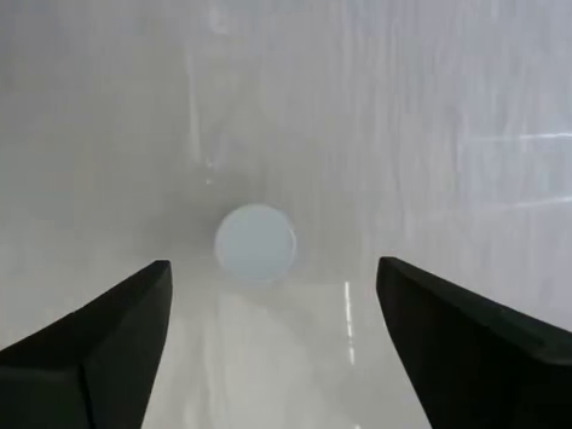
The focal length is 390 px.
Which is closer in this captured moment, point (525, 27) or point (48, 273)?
point (48, 273)

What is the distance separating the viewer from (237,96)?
0.594 ft

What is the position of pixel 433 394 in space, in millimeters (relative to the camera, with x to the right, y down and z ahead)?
(31, 38, 87)

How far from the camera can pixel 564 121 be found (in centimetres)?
20.0

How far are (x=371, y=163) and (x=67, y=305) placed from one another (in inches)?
6.17

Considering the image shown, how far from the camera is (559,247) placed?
202 mm

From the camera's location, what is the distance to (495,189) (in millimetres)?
197

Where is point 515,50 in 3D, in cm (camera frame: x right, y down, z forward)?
(10.7, -7.7, 19.6)

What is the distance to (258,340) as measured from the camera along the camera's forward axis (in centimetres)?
18.6

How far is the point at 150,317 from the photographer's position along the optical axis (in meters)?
0.09

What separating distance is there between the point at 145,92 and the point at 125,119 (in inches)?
0.61

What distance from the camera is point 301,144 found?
18.5 centimetres

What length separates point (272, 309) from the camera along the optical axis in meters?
0.19

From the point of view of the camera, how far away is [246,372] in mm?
186

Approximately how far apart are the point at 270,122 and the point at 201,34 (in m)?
0.05

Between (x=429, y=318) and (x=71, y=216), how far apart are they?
157 mm

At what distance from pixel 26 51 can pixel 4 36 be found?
0.039 ft

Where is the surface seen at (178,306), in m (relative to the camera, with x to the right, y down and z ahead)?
(-0.050, 0.043, 0.181)

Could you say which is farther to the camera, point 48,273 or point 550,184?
point 550,184

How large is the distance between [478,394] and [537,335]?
0.58 inches
